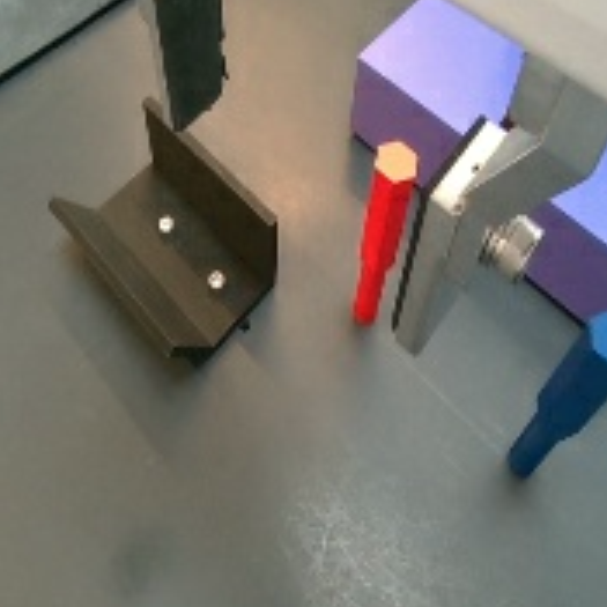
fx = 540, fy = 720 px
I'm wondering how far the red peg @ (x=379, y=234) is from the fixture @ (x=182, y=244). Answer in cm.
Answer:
That's roughly 14.1 centimeters.
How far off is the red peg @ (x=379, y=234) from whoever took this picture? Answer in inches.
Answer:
11.5 inches from the camera.
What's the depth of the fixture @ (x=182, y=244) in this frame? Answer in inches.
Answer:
Looks like 14.2 inches.
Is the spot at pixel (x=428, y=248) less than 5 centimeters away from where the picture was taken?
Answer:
Nope
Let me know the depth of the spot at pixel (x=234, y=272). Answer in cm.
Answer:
Estimated at 35.4 centimeters.
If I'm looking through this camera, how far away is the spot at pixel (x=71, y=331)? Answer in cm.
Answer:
Looks like 33.3 centimeters.
